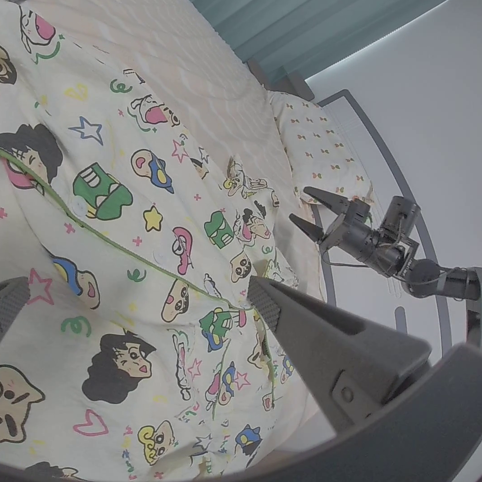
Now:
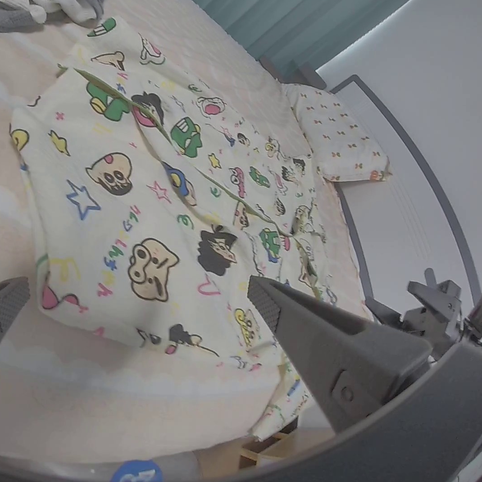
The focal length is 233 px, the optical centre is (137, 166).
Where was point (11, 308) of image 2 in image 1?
on the gripper
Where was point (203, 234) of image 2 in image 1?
[107, 340]
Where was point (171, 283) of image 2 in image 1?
[32, 423]
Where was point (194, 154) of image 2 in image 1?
[114, 215]
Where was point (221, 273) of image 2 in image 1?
[119, 400]
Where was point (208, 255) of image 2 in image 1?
[103, 375]
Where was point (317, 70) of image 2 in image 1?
[306, 80]
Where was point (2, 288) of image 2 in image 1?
on the gripper
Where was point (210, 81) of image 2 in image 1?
[175, 90]
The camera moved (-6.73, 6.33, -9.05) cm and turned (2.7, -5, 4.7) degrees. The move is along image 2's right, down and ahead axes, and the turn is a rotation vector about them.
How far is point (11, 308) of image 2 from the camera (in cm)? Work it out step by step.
Match in image 1: it moves with the camera, so can't triangulate
Estimated depth ≈ 7.4 cm
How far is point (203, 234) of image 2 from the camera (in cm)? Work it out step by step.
Match in image 1: (107, 340)
Lens distortion: too large to triangulate
Estimated depth ≈ 22.8 cm
